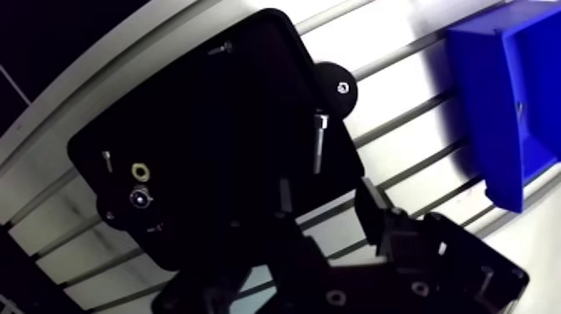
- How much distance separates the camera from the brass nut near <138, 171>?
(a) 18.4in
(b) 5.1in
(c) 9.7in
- c
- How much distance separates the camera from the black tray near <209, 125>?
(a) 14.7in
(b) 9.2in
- b
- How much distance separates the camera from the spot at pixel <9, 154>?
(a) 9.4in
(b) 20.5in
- a
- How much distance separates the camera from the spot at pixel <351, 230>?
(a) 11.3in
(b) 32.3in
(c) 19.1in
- a
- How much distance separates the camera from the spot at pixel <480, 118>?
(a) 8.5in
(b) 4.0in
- a
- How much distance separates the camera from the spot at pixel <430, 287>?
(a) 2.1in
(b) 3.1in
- b
